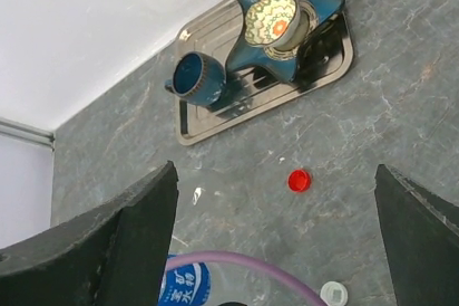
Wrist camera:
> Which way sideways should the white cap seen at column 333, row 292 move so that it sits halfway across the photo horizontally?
left
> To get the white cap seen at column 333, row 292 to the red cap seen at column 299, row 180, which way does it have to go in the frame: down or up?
up
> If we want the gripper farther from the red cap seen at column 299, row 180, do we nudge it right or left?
left
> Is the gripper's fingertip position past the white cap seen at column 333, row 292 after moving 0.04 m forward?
No
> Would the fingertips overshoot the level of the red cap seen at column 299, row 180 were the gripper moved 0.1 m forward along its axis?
No
